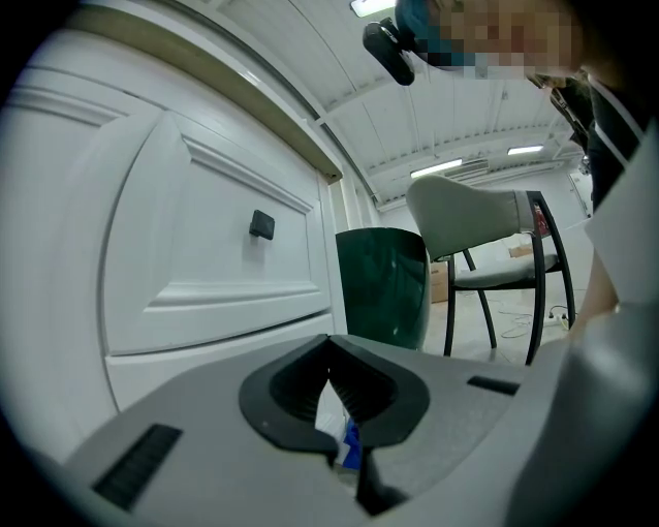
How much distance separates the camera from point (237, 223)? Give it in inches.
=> 6.0 in.
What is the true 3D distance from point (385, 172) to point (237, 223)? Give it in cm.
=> Looks like 352.1 cm.
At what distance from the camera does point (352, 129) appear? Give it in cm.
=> About 197.8 cm from the camera.
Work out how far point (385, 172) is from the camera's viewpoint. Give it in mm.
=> The camera is 2861 mm from point (385, 172).
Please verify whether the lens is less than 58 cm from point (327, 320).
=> yes
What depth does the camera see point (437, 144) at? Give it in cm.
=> Roughly 225.6 cm.
